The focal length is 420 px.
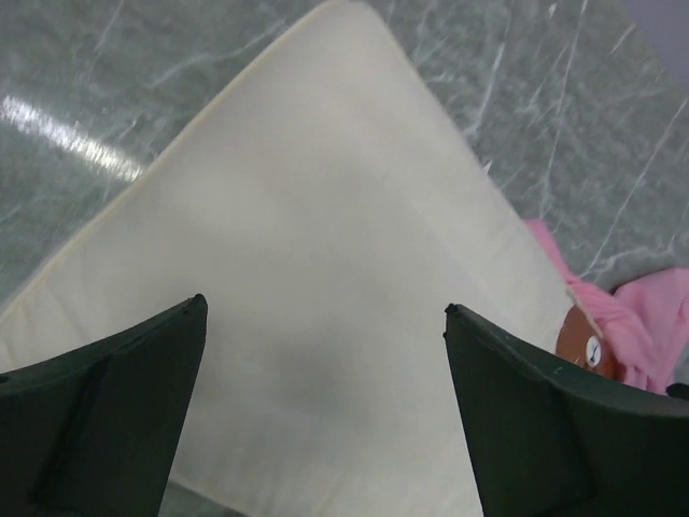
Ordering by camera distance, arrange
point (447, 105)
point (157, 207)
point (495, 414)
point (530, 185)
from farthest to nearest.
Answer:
1. point (530, 185)
2. point (447, 105)
3. point (157, 207)
4. point (495, 414)

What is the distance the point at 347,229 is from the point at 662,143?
0.52m

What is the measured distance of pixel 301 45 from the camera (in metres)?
0.31

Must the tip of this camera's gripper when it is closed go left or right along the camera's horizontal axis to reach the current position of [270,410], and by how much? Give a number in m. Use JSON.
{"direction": "left", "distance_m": 0.039}

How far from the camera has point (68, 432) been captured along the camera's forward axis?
0.08 meters

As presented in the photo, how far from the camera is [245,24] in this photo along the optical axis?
0.29 meters

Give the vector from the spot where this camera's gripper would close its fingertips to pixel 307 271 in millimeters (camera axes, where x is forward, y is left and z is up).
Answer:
(123, 17, 11)

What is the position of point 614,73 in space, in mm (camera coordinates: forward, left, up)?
(492, -321, 221)

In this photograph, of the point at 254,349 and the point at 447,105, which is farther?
the point at 447,105

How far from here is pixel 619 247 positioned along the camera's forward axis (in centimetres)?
51.5

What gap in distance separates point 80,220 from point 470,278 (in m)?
0.26

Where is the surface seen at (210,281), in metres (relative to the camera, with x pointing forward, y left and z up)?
(0.258, 0.081, -0.012)

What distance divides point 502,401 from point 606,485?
3.6 centimetres

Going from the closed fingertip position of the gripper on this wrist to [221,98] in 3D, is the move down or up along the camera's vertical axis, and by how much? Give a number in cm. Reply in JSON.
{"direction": "up", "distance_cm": 12.8}

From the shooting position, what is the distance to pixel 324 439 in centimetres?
27.1

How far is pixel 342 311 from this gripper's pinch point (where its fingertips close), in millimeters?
128

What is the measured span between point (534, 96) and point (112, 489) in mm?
475

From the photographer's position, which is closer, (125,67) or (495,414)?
(495,414)

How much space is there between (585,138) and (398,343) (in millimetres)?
359

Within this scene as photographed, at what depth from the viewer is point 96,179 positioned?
0.26 metres

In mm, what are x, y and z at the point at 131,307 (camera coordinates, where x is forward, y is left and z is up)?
(248, 125, -27)

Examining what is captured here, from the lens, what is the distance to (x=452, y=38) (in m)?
0.38

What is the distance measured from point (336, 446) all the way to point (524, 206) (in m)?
0.31

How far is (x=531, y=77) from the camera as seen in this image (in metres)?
0.43

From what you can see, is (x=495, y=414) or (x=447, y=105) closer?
(x=495, y=414)

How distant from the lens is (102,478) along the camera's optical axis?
87 millimetres

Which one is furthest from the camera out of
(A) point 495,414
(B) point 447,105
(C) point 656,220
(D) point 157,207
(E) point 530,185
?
(C) point 656,220
